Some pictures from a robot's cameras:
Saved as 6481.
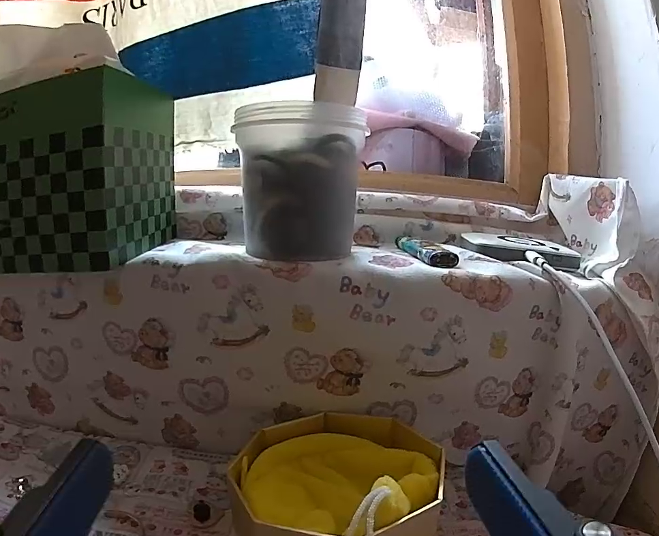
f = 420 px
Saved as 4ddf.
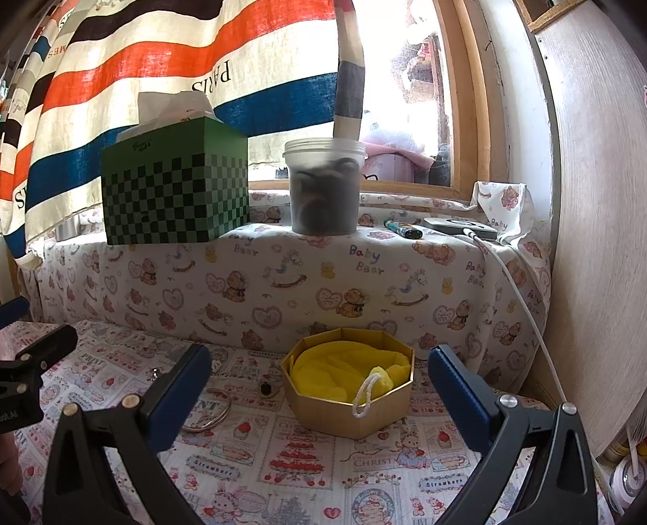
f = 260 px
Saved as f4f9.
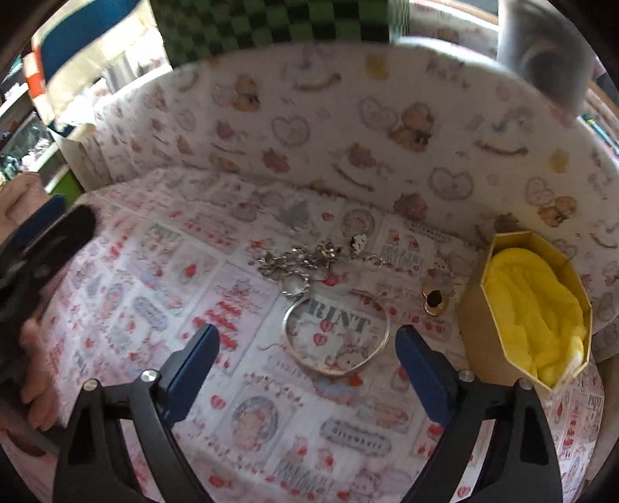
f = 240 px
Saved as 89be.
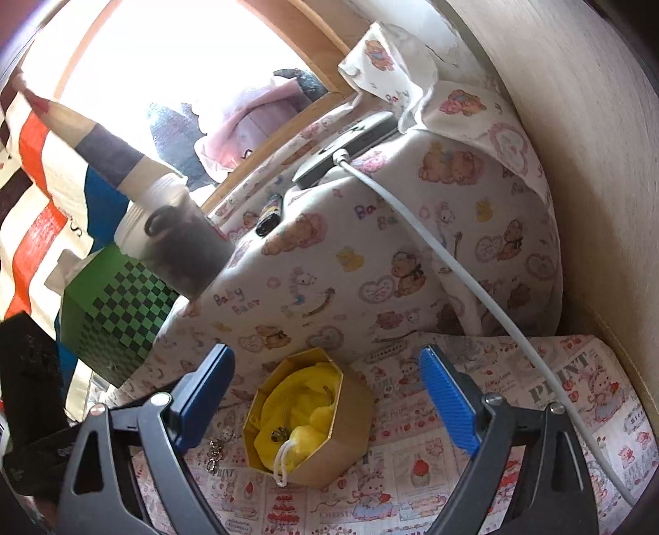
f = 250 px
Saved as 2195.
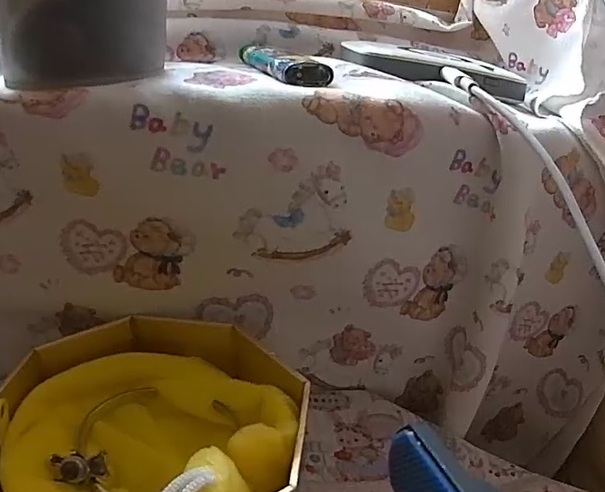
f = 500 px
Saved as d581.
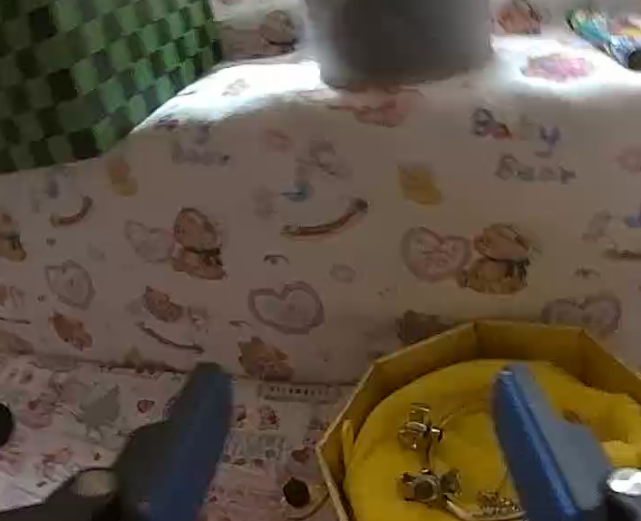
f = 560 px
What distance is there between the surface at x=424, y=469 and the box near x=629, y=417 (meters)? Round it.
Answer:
0.08
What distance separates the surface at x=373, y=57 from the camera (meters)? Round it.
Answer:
0.20
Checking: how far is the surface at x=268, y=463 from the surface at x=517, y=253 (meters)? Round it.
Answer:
0.14
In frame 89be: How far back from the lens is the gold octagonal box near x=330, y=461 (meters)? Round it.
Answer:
0.14
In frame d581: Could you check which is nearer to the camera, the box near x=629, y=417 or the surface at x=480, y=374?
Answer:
box near x=629, y=417
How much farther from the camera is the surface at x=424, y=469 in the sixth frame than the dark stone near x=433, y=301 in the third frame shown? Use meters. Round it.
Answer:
0.05
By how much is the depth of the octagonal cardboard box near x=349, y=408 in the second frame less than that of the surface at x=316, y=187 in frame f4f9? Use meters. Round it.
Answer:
0.05
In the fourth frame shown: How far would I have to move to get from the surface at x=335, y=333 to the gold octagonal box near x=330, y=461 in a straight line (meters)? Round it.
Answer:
0.11
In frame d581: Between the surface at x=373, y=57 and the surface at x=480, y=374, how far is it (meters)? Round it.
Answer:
0.13
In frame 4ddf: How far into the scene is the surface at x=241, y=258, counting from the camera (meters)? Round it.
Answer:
0.27
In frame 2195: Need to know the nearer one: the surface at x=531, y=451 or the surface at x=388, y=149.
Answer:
surface at x=388, y=149
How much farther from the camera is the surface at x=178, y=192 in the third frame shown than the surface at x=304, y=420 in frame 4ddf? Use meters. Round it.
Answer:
0.06
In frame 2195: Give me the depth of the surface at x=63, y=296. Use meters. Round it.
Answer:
0.20
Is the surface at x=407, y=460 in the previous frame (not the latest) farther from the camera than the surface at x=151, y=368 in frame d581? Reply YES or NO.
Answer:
NO.
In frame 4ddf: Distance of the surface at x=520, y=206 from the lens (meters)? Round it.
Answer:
0.25
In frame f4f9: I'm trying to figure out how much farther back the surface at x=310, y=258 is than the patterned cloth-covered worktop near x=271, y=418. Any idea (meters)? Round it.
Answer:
0.06
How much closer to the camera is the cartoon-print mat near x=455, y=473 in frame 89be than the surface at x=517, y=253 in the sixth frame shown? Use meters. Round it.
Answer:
0.10
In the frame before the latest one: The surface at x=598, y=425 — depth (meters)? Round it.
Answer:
0.25
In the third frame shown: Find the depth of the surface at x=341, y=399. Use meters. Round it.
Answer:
0.12
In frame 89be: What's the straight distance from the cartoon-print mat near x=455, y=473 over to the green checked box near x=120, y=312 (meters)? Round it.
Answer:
0.36
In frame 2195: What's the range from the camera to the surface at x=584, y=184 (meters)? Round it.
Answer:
0.22
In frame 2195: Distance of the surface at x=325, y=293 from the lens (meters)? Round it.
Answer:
0.22
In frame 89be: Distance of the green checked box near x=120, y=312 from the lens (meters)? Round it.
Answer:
0.22
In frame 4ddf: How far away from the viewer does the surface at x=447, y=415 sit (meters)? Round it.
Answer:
0.19
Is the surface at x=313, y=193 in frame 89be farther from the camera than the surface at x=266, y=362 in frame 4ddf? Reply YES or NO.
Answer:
NO.
